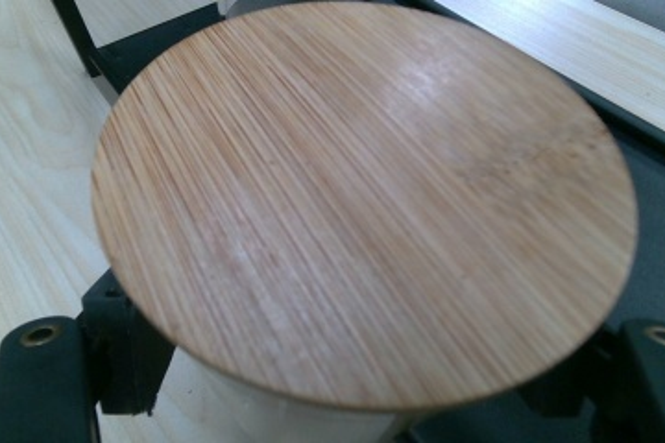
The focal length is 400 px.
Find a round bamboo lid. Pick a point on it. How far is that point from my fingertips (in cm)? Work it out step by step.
Where the fingertips would meet: pixel (317, 244), depth ~ 11.2 cm
Round bamboo lid: pixel (366, 202), depth ~ 6.4 cm
Ahead = object depth - fingertip depth = 6.4 - 11.2 = -4.8 cm
Right of the fingertips ~ 0.4 cm
Down from the fingertips ~ -1.0 cm
Distance = sqrt(ahead**2 + right**2 + down**2) = sqrt((-4.8)**2 + 0.4**2 + (-1.0)**2) = 4.9 cm
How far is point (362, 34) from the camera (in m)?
0.09
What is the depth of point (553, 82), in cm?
7.8
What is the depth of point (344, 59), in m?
0.08
